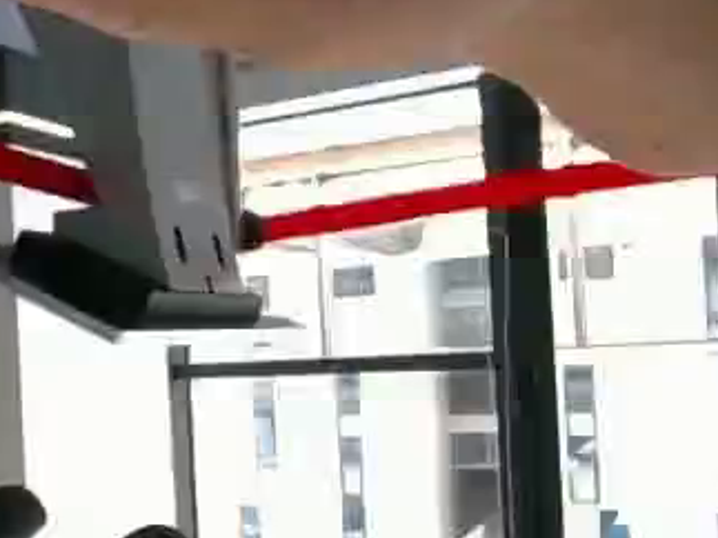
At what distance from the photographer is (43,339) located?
3.111m

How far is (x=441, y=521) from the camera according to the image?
3679 millimetres

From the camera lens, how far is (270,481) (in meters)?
3.891

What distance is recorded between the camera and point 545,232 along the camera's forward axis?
3.514 m

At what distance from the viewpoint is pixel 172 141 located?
1284mm

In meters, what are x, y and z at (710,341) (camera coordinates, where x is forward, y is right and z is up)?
(3.366, 1.090, -0.240)

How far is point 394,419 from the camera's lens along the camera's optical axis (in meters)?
3.765

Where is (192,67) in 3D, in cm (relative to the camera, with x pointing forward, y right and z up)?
(137.7, -24.0, 28.8)

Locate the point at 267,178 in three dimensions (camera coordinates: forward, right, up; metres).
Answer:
(3.980, -0.384, 0.367)

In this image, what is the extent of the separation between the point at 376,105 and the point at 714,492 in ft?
5.816

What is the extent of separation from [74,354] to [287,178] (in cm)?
117.8

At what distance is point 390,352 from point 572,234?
78.4cm

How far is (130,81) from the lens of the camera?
3.960ft

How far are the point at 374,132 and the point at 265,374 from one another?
1049 mm

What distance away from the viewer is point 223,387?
3963 mm

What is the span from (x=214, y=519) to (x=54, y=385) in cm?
112.2

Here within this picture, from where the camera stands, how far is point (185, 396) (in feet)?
13.053

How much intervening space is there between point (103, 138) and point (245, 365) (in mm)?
2802
